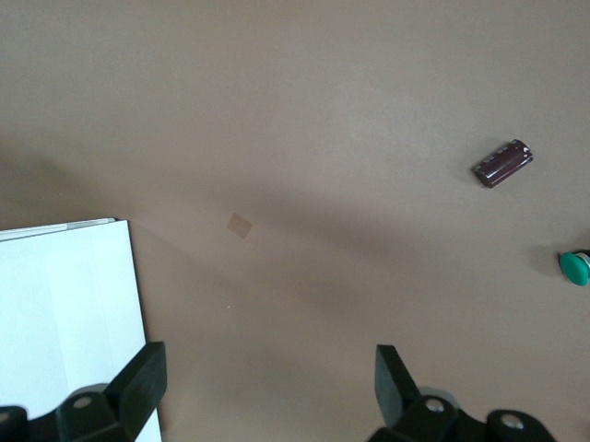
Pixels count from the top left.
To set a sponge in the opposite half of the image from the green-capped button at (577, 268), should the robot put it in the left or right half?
left
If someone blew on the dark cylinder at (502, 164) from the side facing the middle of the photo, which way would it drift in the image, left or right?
right
